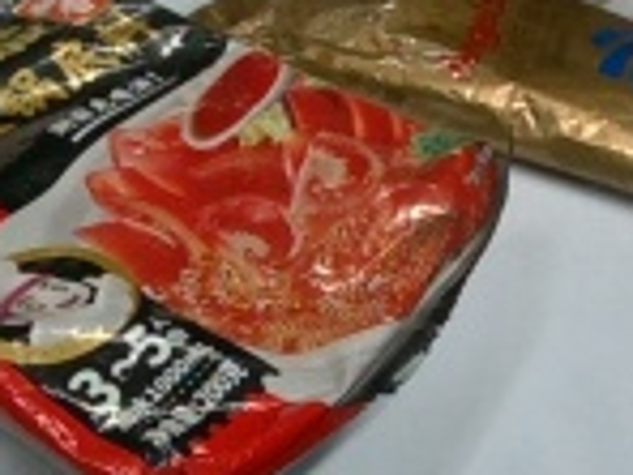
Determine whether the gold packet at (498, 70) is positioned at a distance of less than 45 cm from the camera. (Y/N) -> Y
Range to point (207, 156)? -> 23.8 cm
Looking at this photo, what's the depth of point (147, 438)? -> 16.3 cm
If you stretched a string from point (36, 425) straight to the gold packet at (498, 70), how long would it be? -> 19.5 cm
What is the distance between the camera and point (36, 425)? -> 16.4 cm
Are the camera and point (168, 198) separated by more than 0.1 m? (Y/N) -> Y
